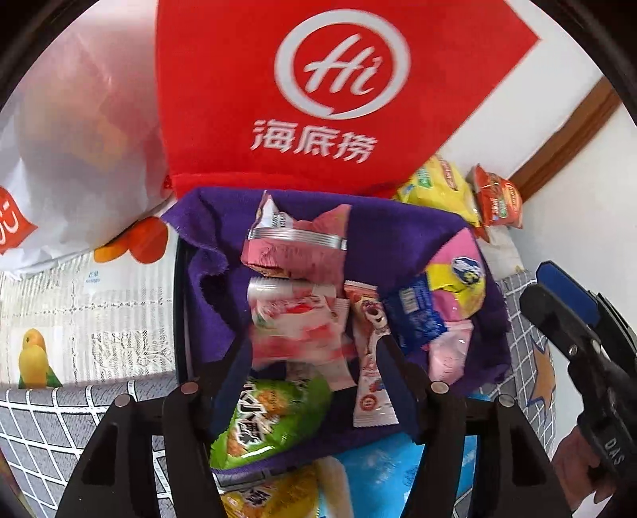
The camera depth at the blue packet at [418, 315] is 7.7 inches.
The camera is separated from point [412, 403] by 2.7 inches.
The red paper bag at [318, 100] lies at roughly 5.1 inches from the camera.
The yellow chip bag at [438, 187] sits 10.9 inches from the camera.
From the camera's viewpoint, the closer of the purple cloth at [398, 231] and the green bag at [274, 418] is the green bag.
Point [468, 250] sits deeper in the scene than point [314, 339], by 2.0 inches.
